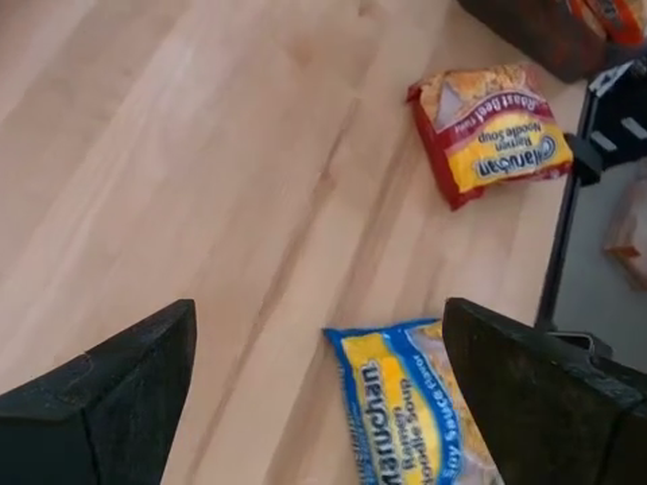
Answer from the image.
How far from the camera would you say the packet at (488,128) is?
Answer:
345 mm
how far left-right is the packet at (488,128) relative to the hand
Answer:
right 151 mm
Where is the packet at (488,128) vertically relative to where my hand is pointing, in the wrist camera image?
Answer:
up 26 mm
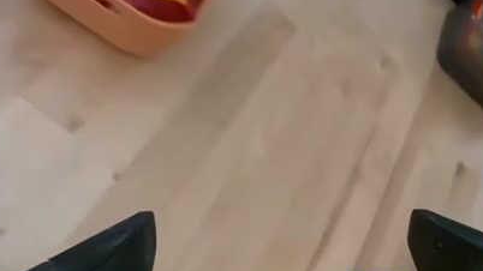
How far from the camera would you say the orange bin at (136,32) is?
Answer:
286 mm
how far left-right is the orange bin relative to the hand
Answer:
left 97 mm
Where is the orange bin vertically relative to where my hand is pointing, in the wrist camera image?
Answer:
up 45 mm
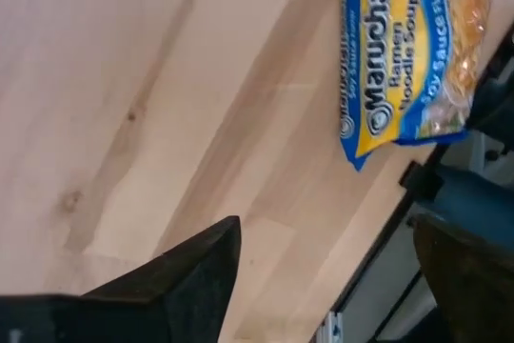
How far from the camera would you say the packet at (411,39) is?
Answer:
186 mm
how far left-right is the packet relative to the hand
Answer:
right 56 mm
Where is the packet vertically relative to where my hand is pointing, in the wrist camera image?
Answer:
up 69 mm
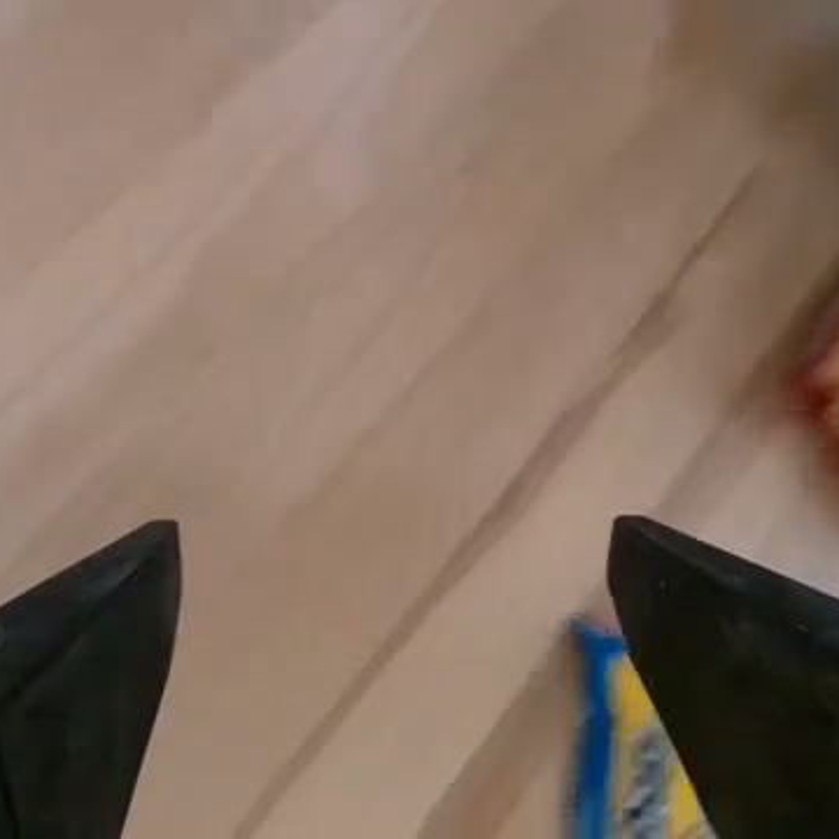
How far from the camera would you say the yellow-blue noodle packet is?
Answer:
223 mm
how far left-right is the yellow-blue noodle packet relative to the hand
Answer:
right 80 mm
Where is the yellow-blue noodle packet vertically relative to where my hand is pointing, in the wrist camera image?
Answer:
down 122 mm
